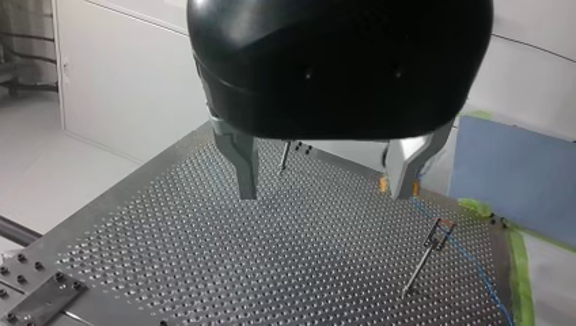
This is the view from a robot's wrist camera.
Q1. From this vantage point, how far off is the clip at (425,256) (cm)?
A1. 71.6 cm

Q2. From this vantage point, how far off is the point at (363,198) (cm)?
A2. 97.9 cm

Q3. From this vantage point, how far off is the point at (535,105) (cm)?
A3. 152.7 cm

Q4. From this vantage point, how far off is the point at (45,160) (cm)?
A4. 188.7 cm

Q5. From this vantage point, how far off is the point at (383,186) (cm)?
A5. 103.3 cm

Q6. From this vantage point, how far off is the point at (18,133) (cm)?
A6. 200.1 cm

